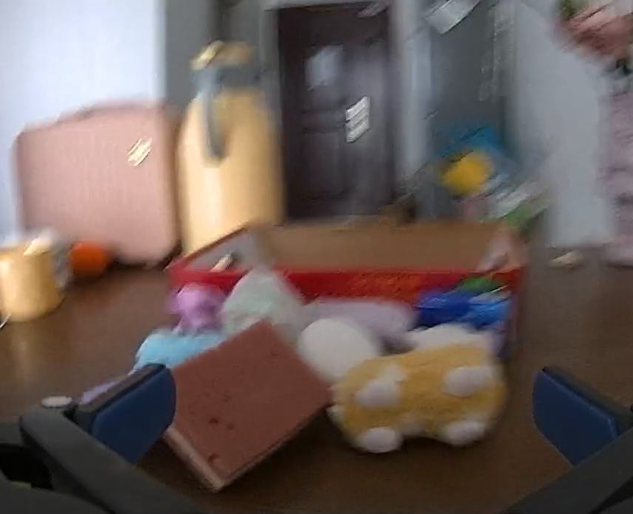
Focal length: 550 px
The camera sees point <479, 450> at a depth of 31 cm.
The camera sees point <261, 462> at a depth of 32 cm.
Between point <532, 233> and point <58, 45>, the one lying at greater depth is point <58, 45>.
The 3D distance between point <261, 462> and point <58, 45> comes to 339 cm.
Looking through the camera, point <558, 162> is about 200 cm away.
